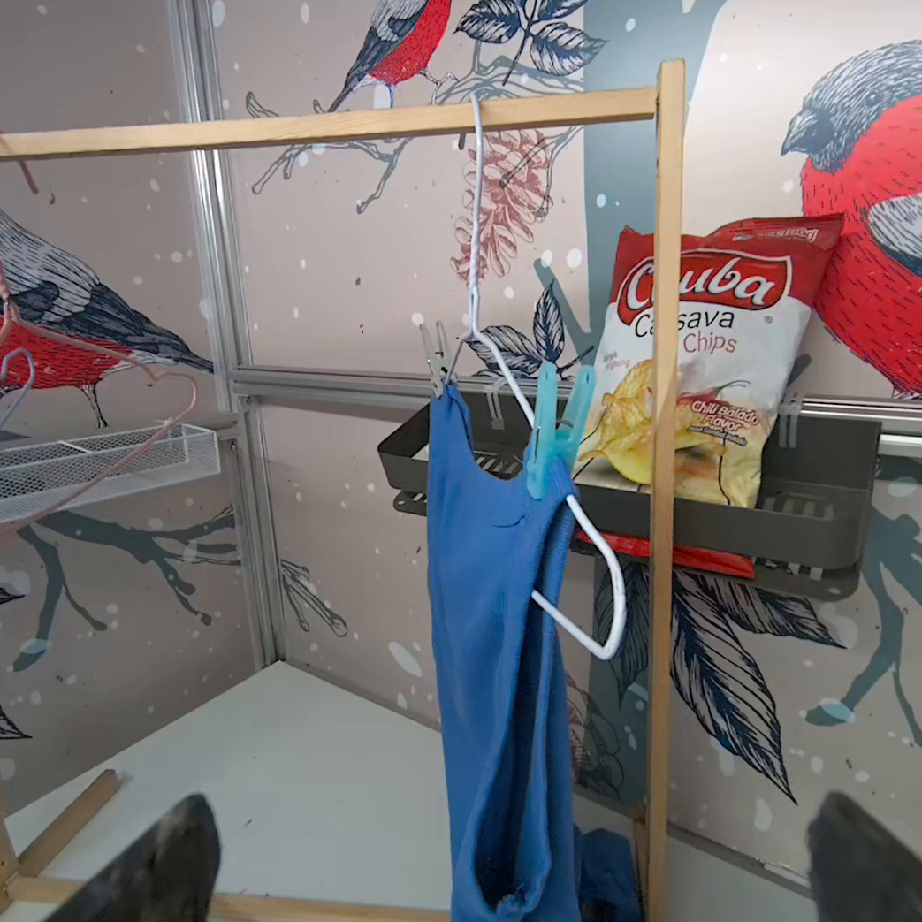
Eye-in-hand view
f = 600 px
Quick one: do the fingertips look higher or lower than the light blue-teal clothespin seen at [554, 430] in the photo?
Lower
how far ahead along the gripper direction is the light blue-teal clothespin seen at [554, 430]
Approx. 17.2 cm
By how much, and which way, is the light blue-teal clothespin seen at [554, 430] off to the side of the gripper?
1.7 cm right
